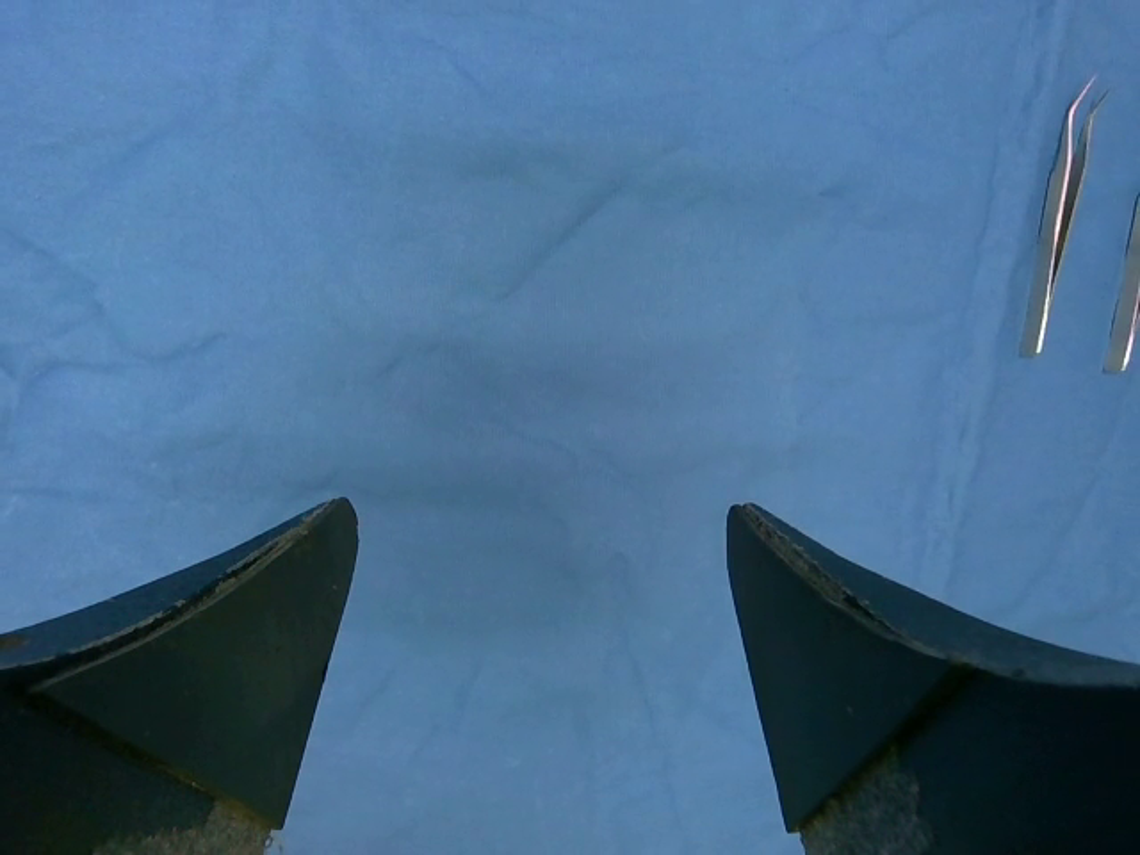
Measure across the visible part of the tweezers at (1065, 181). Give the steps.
Actual size ≈ 12.1 cm
Edge pixels: (1023, 354), (1090, 79)
Size in pixels = √((1090 − 1023)² + (354 − 79)²) = 283 px
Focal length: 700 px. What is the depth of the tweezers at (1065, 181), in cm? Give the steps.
Depth = focal length × actual size ÷ size in pixels = 700 × 12.1 ÷ 283 = 29.9 cm
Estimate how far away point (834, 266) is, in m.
0.29
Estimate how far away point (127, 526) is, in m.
0.25
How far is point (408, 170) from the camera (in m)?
0.25
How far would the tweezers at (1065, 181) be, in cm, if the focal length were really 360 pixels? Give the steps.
Depth = focal length × actual size ÷ size in pixels = 360 × 12.1 ÷ 283 = 15.4 cm
